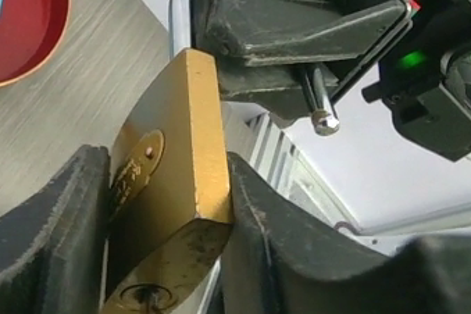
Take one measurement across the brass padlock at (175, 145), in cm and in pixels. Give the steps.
Real span ≈ 6.4 cm
Opposite edges: (162, 311), (184, 50)
Span in pixels = √((184 - 162)² + (311 - 50)²) = 262 px
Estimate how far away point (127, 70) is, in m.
0.659
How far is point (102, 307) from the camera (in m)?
0.129
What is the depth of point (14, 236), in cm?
8.5
